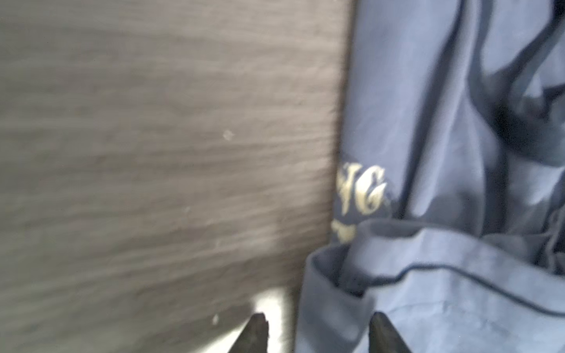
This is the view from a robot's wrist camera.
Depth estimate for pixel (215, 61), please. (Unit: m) ~0.091m
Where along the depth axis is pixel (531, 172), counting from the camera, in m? ~0.114m
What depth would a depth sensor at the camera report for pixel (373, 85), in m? ~0.097m
